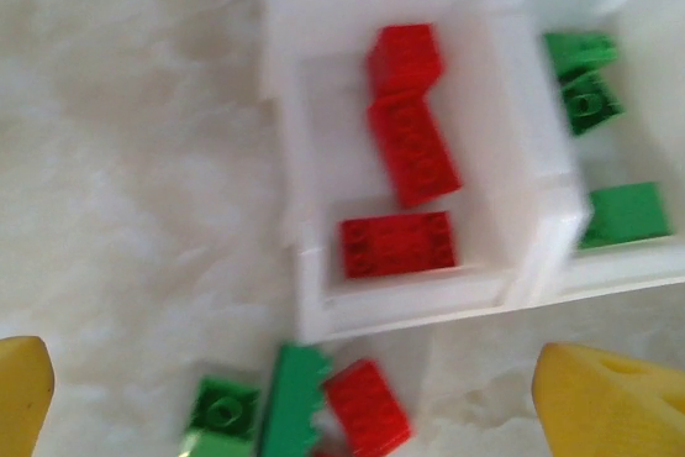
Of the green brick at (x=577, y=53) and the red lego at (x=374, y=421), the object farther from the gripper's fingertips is the green brick.
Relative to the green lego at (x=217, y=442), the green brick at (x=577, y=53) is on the right in the image.
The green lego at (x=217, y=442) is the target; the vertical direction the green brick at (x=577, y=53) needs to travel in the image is down.
